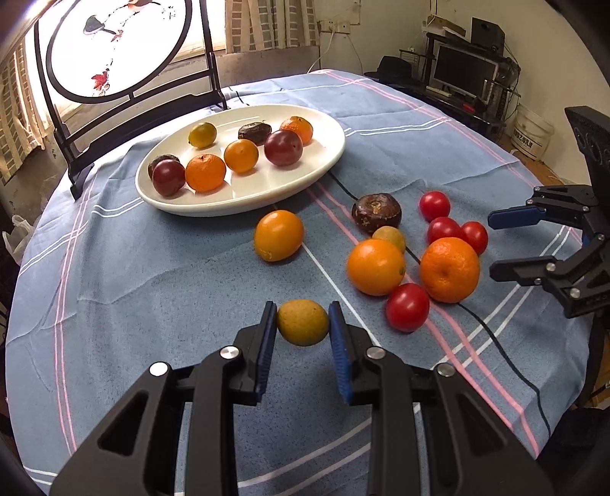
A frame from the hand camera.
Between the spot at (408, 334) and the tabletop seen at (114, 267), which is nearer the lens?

The spot at (408, 334) is the nearer one.

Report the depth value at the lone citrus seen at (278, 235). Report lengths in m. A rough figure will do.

Roughly 0.16 meters.

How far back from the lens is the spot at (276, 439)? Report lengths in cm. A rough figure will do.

Somewhere near 10 centimeters.

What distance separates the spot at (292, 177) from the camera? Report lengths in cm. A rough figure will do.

It's roughly 23 centimeters from the lens.

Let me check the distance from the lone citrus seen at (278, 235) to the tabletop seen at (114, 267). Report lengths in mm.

It's about 166 millimeters.

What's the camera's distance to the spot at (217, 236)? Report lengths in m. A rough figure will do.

Roughly 0.20 meters.

